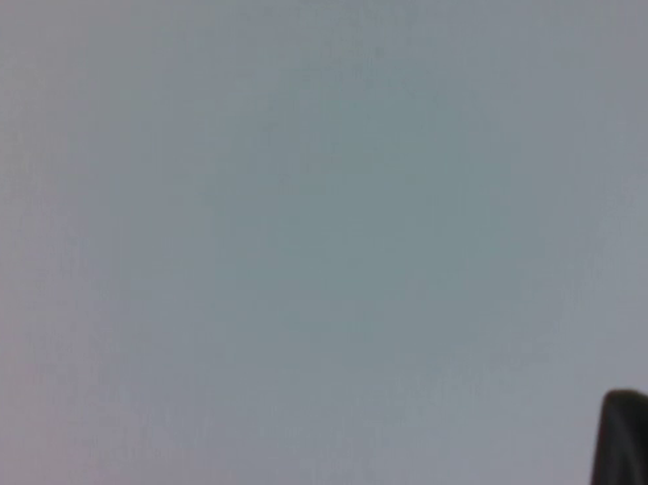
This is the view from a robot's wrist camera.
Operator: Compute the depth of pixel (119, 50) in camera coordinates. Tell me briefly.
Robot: It's about 33.2 centimeters away.
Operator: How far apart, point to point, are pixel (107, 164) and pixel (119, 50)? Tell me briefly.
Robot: I get 4.8 centimeters.
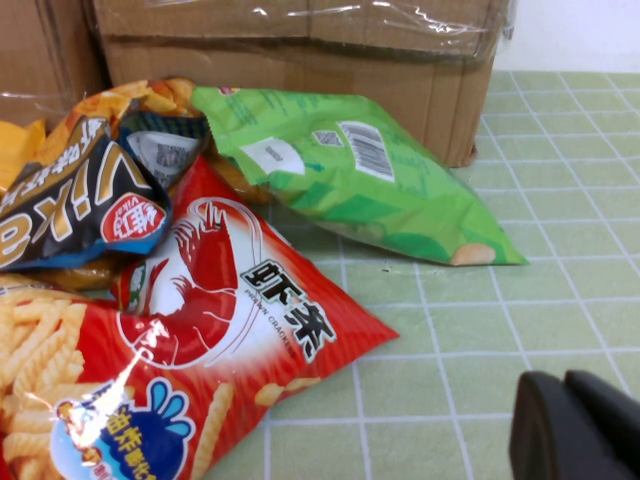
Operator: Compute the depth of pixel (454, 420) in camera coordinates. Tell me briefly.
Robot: It's about 32.8 centimeters away.
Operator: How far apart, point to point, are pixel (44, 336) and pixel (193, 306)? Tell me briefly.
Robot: I get 6.2 centimeters.
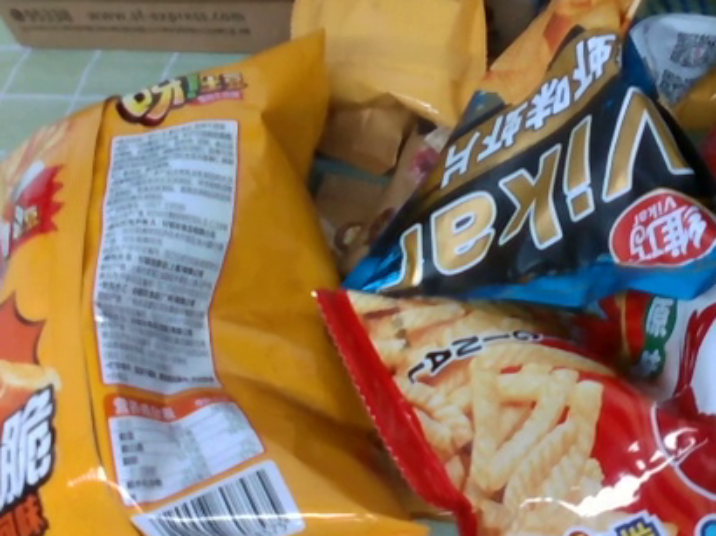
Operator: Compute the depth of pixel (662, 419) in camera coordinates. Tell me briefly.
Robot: It's about 28.9 centimeters away.
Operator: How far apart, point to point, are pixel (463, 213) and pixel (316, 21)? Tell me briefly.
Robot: I get 14.8 centimeters.
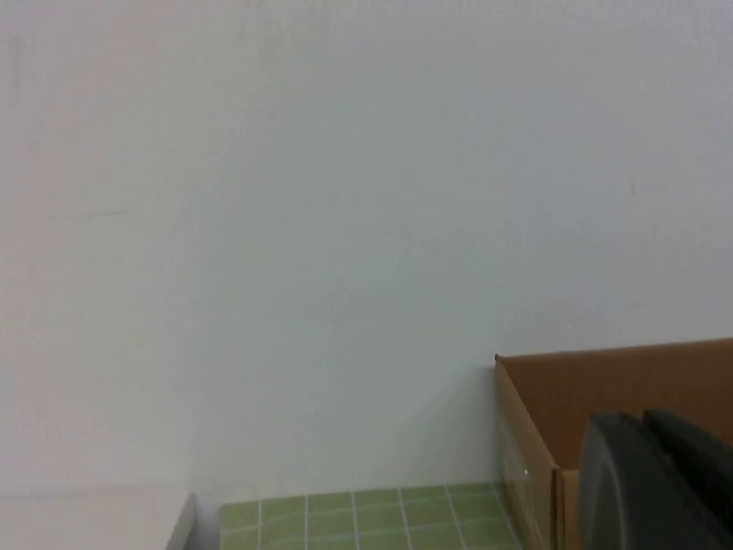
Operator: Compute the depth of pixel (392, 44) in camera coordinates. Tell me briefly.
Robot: It's about 59.8 centimeters away.
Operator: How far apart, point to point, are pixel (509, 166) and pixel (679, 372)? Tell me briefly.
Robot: I get 25.3 centimeters.
